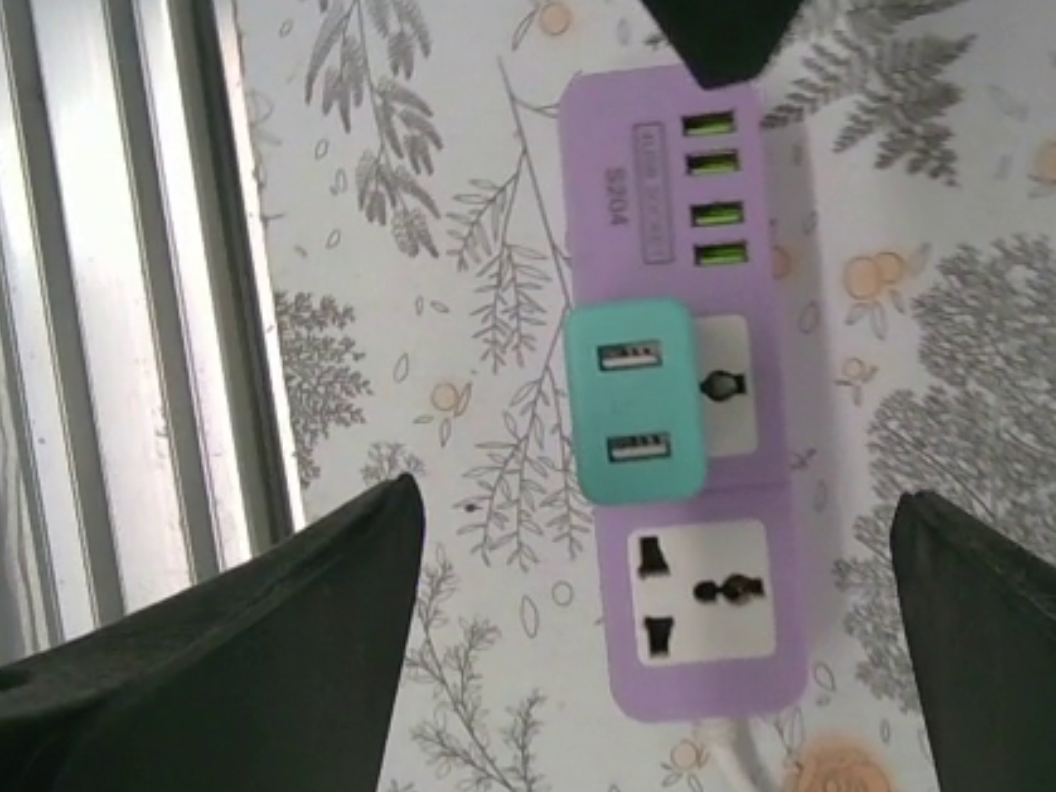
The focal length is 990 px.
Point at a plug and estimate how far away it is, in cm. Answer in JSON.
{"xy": [631, 394], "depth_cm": 19.4}
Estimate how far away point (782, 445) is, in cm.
23.9
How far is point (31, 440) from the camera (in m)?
0.278
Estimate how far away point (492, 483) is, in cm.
27.2
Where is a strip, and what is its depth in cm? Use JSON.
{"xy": [701, 639], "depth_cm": 24.0}
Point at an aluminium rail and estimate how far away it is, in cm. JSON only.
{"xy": [59, 160], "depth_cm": 27.6}
